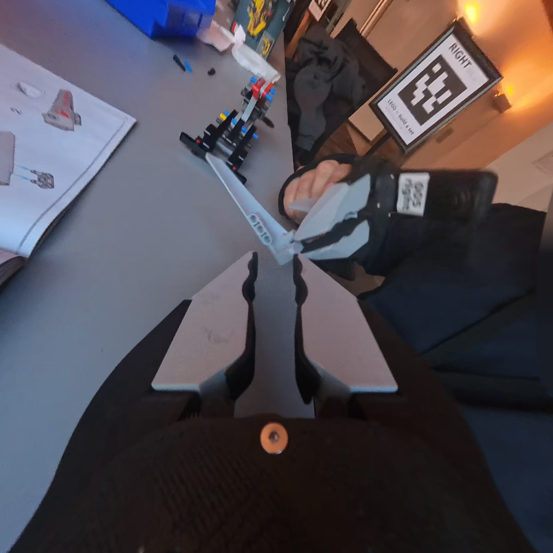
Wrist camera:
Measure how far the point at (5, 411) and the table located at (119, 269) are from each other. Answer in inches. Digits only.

4

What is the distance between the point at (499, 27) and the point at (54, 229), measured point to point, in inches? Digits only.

274

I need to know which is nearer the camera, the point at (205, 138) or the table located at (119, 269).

table located at (119, 269)

